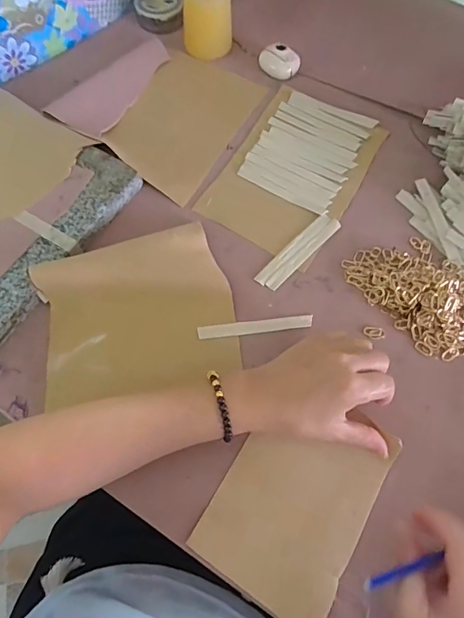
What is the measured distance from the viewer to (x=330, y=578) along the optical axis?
1.121 feet

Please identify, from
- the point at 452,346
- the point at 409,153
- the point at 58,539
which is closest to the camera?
the point at 452,346

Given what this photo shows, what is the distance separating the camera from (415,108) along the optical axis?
548mm

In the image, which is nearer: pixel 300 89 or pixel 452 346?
pixel 452 346

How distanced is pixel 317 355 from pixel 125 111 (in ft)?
1.279

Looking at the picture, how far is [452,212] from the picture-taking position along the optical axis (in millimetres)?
472

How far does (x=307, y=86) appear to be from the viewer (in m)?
0.563

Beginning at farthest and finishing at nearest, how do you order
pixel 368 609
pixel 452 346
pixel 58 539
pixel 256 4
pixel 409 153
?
pixel 256 4 → pixel 409 153 → pixel 58 539 → pixel 452 346 → pixel 368 609

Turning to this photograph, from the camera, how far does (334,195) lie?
0.494m

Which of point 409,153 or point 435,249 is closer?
point 435,249

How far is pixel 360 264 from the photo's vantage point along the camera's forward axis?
18.03 inches

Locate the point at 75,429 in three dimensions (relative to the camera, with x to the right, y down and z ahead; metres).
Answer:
(-0.114, 0.087, 0.307)

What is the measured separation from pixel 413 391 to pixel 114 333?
0.295 m

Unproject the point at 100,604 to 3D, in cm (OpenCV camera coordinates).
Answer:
(-10.9, 24.4, 35.0)

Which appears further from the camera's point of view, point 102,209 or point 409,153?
point 409,153

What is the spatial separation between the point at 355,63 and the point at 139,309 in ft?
1.541

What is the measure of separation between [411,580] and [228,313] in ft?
0.853

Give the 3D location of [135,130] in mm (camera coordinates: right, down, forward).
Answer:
(-117, -217, 511)

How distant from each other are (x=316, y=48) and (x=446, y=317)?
1.393 feet

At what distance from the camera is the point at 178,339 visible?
1.364 feet

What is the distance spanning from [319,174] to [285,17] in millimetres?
259

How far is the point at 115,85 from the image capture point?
543 millimetres

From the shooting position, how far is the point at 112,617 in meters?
0.333
